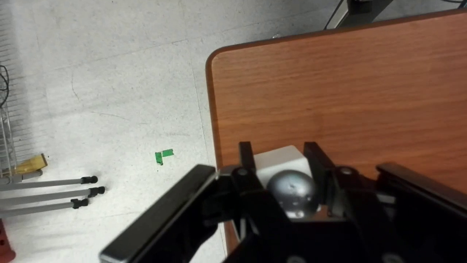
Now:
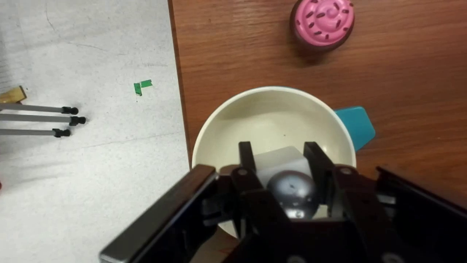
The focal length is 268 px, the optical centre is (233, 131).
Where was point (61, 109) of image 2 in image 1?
[81, 180]
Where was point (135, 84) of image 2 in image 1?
[157, 154]
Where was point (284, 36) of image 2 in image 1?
hidden
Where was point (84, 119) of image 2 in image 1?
[103, 188]
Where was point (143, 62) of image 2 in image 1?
[165, 131]
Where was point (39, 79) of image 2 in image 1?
[60, 147]
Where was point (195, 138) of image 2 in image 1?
out of view
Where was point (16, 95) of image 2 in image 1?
[37, 163]
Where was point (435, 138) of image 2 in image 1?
out of view
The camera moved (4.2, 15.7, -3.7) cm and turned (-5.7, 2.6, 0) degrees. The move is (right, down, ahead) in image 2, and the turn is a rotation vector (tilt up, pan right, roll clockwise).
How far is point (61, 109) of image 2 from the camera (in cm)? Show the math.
In image 1: (81, 180)
Lens distortion: small
With the camera's turn undone = (81, 180) rotated by (5.7, -2.6, 0) degrees = (67, 154)
Parallax in y = 154 - 109 = 45 px
Pixels from centre = 154 - 131 = 23 px
Depth = (focal length * move down - pixels from centre * move ahead) / parallax = (268 * 15.7 - 23 * (-3.7)) / 45 = (4207.6 - (-85.1)) / 45 = 4292.7 / 45 = 95.4 cm
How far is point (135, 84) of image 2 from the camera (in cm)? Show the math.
In image 1: (157, 154)
Lens distortion: small
With the camera's turn undone = (157, 154) rotated by (5.7, -2.6, 0) degrees = (144, 127)
Parallax in y = 127 - 84 = 43 px
Pixels from centre = 127 - 131 = -4 px
Depth = (focal length * move down - pixels from centre * move ahead) / parallax = (268 * 15.7 - (-4) * (-3.7)) / 43 = (4207.6 - 14.8) / 43 = 4192.8 / 43 = 97.5 cm
